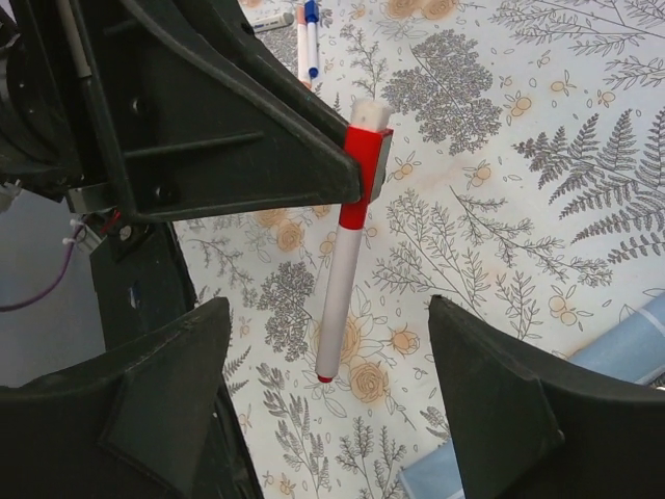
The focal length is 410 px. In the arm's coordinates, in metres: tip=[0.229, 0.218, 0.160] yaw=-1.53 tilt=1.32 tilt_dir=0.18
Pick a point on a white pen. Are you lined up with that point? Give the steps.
White pen: at (315, 38)
Going straight down, the gripper lands at: (332, 308)
Error right in the picture: about -0.095 m
Error up in the picture: about 0.346 m
Picture right, in the arm's axes = (cos(yaw), sin(yaw)) = (cos(-1.53), sin(-1.53)) = (0.041, -0.999)
Picture up, in the arm's axes = (-sin(yaw), cos(yaw)) = (0.999, 0.041)
Move = error right * picture right + error up * picture up = -0.095 * (0.041, -0.999) + 0.346 * (0.999, 0.041) = (0.342, 0.109) m
New position = tip + move = (0.229, 0.218) + (0.342, 0.109) = (0.571, 0.327) m
Length of the move = sqrt(0.342^2 + 0.109^2) = 0.359 m
Lined up (within 0.02 m)? 0.359 >= 0.02, so no
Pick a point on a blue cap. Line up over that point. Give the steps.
Blue cap: at (310, 18)
Going straight down, the gripper lands at: (332, 308)
Error right in the picture: about -0.098 m
Error up in the picture: about 0.372 m
Picture right, in the arm's axes = (cos(yaw), sin(yaw)) = (cos(-1.53), sin(-1.53)) = (0.041, -0.999)
Picture up, in the arm's axes = (-sin(yaw), cos(yaw)) = (0.999, 0.041)
Move = error right * picture right + error up * picture up = -0.098 * (0.041, -0.999) + 0.372 * (0.999, 0.041) = (0.368, 0.113) m
New position = tip + move = (0.229, 0.218) + (0.368, 0.113) = (0.597, 0.331) m
Length of the move = sqrt(0.368^2 + 0.113^2) = 0.385 m
Lined up already (within 0.02 m)? 0.385 >= 0.02, so no
